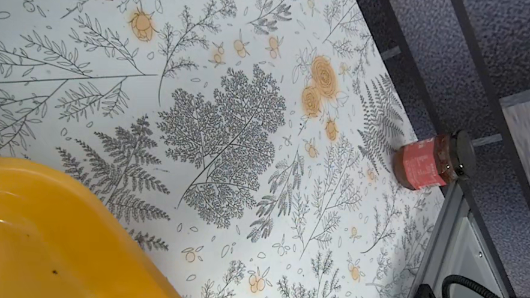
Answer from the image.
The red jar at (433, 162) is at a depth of 47.6 centimeters.
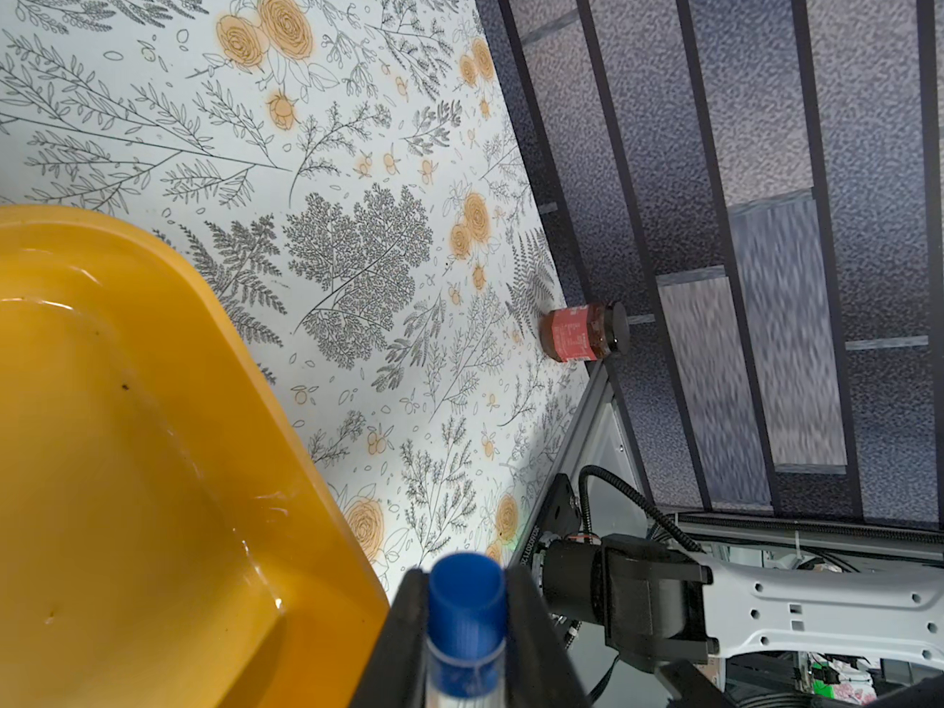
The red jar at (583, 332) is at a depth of 50.3 centimeters.
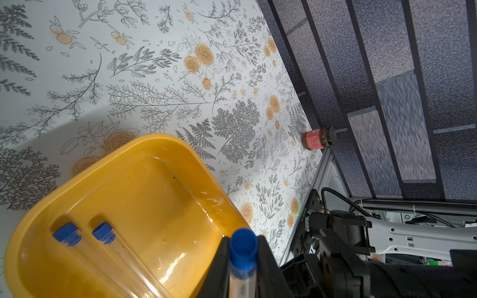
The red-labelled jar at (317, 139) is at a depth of 48.5 centimeters.
